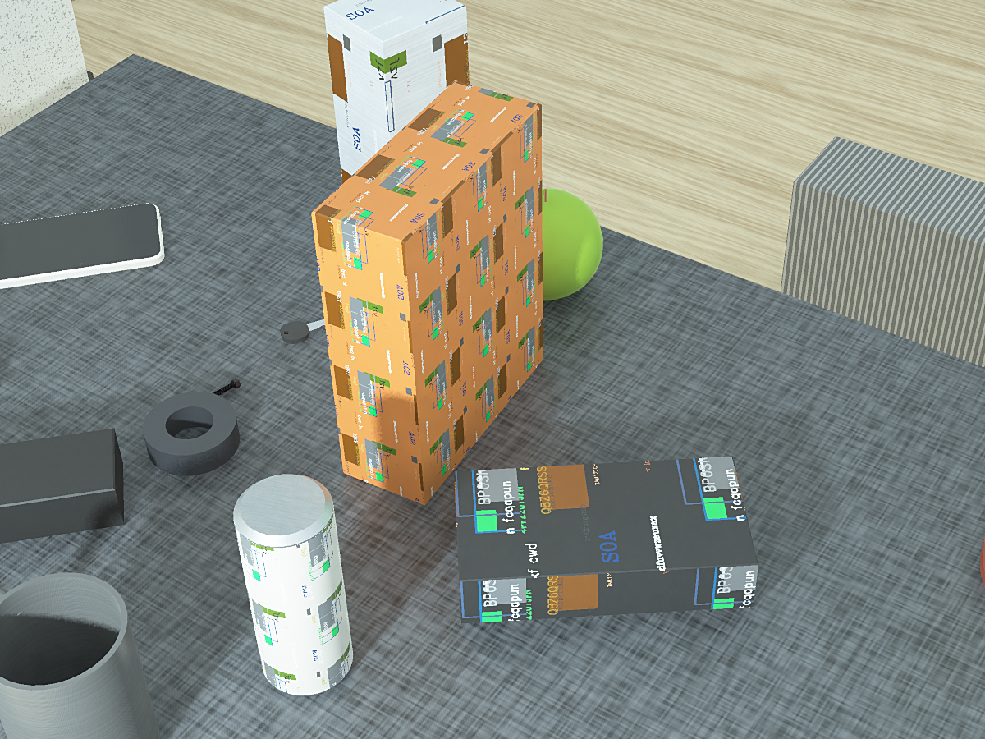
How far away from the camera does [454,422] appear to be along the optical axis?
1020mm

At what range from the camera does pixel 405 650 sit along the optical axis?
36.73 inches

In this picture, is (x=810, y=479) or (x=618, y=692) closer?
(x=618, y=692)

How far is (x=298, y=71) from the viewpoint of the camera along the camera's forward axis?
10.153ft

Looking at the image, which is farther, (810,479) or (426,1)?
(426,1)

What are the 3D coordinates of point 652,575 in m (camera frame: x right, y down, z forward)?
(0.094, 0.120, 0.926)

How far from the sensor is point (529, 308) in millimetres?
1072

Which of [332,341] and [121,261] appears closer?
[332,341]

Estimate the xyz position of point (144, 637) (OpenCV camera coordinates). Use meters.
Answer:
(-0.207, 0.160, 0.945)

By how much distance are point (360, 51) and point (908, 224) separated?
4.021 feet

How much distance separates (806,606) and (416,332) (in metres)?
0.285

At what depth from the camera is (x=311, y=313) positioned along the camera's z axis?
3.842ft

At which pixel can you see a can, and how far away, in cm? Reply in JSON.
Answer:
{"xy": [295, 583], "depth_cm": 84.2}

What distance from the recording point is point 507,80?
305.0 centimetres

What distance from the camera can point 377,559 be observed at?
98.7 cm

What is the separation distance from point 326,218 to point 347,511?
21.3cm

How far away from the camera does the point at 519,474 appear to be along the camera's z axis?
0.985 metres

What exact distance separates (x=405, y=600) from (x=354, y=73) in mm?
397
